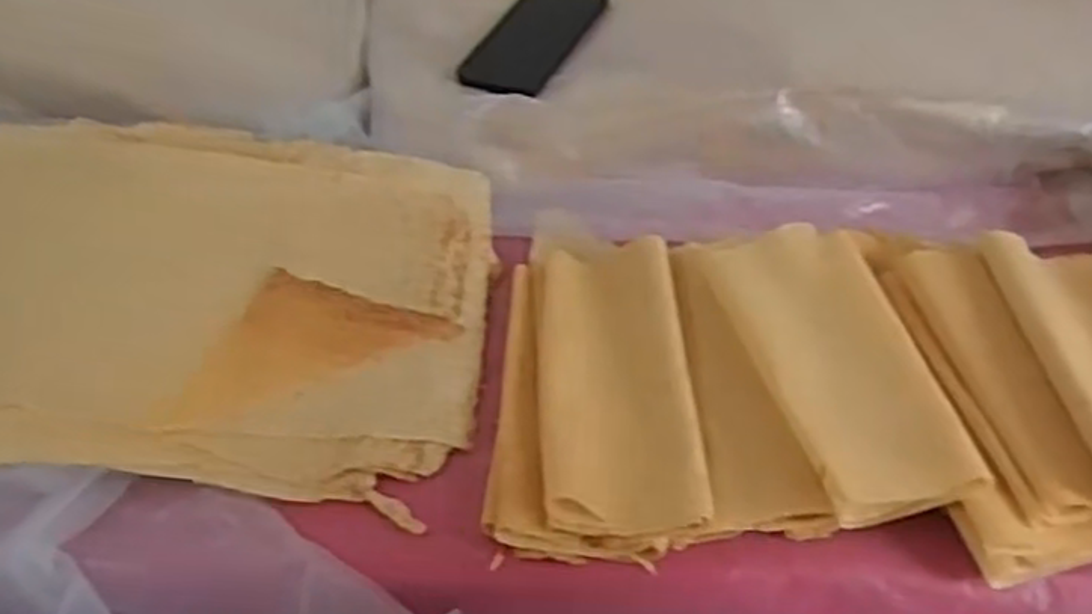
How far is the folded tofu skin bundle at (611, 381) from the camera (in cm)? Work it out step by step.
Endpoints: (592, 244), (592, 559)
True span ~ 21.8 cm
Apparent span = 559 - 244 = 315 px
Focal length ~ 1050 px
Depth = focal length * true span / apparent span = 1050 * 21.8 / 315 = 72.7 cm
